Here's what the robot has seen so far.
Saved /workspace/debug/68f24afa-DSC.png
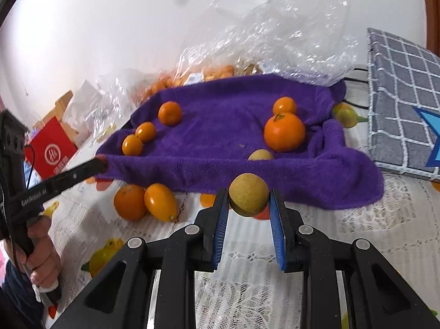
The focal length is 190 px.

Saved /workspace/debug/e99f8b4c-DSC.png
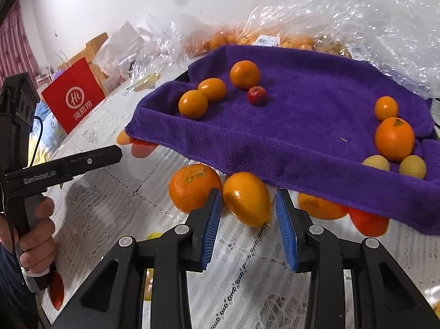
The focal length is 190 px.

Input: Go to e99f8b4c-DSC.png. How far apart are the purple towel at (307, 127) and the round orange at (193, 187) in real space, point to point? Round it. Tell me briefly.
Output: Looks like 13 cm.
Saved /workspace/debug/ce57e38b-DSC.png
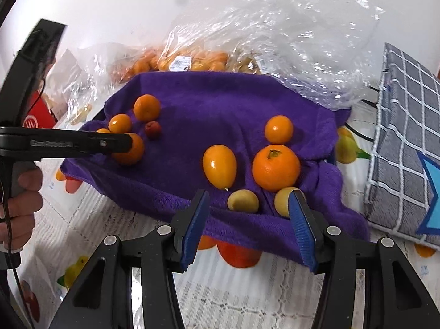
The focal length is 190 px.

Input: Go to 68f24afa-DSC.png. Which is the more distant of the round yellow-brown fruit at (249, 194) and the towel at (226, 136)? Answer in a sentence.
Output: The towel is further.
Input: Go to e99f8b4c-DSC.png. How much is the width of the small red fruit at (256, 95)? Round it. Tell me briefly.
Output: 2 cm wide.
